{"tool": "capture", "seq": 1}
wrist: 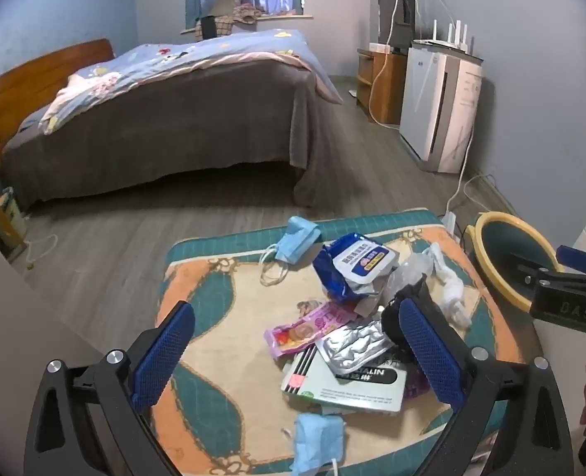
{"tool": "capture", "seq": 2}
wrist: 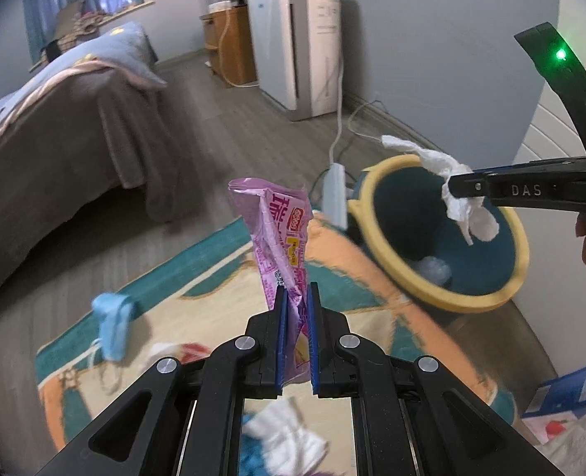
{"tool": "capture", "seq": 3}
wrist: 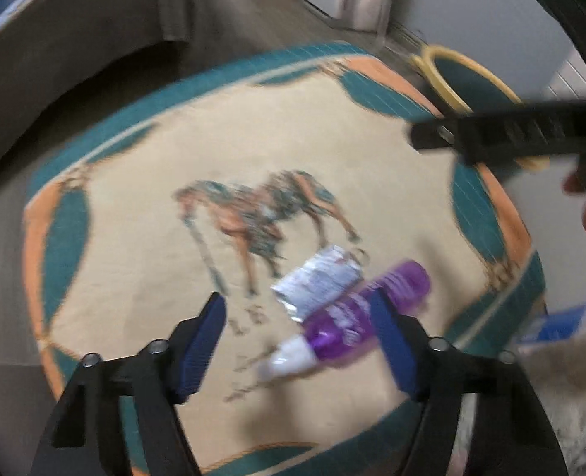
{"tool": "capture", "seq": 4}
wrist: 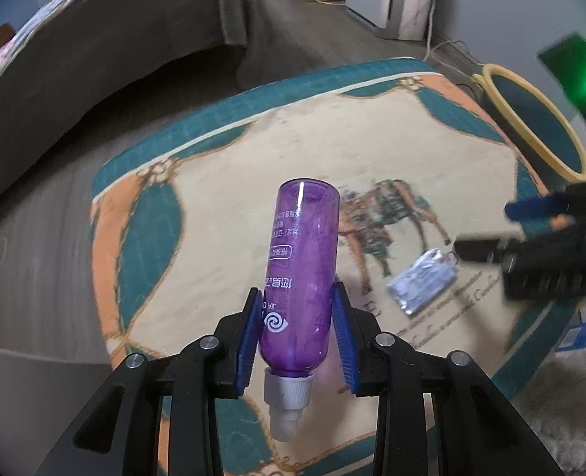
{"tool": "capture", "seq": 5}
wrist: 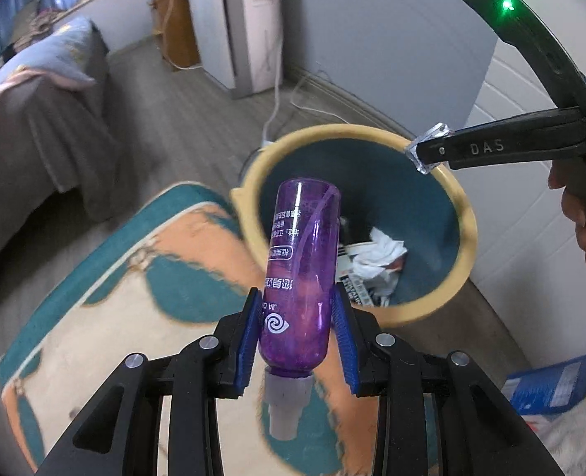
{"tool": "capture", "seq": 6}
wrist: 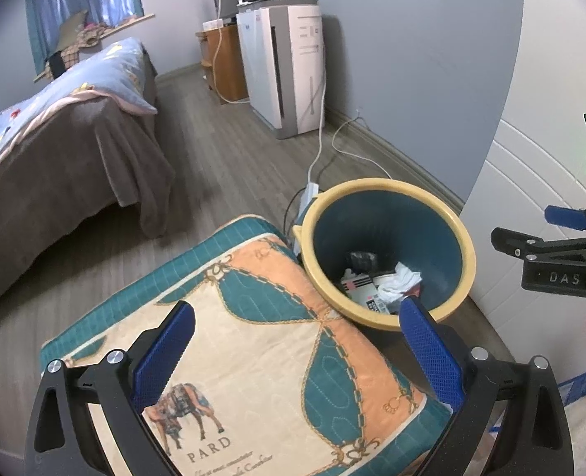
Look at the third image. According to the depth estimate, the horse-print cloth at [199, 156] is 0.212 metres from the camera.
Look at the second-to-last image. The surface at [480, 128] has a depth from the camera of 0.093 metres.
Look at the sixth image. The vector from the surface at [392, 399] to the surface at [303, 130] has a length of 1.032 metres.
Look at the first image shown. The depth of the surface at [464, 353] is 0.065 metres.
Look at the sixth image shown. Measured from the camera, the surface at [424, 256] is 0.433 metres away.
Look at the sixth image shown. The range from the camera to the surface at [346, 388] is 0.241 metres.
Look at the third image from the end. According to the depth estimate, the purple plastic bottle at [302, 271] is 0.106 metres from the camera.
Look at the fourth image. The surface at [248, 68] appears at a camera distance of 0.584 metres.
